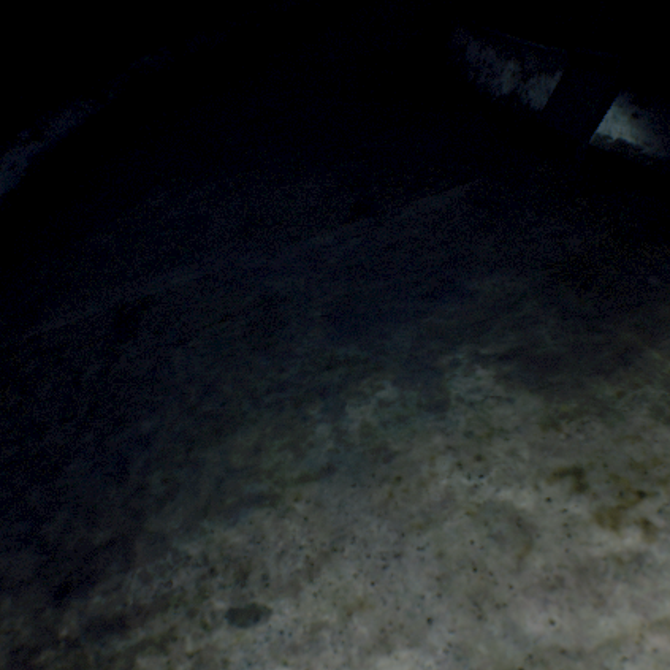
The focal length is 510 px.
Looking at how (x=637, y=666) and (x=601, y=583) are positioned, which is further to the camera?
(x=601, y=583)

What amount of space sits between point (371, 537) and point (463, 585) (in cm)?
10

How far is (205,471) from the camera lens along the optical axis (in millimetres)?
684

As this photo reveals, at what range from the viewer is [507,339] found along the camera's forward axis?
0.75 m

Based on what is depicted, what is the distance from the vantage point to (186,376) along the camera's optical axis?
0.83m

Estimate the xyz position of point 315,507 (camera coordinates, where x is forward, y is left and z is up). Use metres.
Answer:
(0.62, 0.02, -0.20)

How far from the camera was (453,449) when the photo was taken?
0.64 meters

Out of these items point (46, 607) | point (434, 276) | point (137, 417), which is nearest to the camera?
point (46, 607)

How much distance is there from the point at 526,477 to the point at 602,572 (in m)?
0.11

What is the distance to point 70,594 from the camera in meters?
0.60

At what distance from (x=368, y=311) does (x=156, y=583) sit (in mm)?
488

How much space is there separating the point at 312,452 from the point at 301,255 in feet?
1.56

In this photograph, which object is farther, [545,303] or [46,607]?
[545,303]

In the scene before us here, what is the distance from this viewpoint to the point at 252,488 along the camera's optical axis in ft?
2.13

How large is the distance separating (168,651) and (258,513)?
0.51ft

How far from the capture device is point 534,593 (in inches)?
20.1

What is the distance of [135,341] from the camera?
3.04 feet

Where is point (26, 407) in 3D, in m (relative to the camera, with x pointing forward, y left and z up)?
(0.85, 0.52, -0.12)

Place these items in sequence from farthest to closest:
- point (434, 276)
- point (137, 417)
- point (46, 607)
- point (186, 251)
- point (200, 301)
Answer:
point (186, 251) → point (200, 301) → point (434, 276) → point (137, 417) → point (46, 607)

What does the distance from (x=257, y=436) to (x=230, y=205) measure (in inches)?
30.1

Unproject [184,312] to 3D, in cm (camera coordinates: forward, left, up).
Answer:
(96, 29, 5)

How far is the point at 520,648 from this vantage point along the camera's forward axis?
481 millimetres

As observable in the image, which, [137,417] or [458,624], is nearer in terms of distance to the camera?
[458,624]
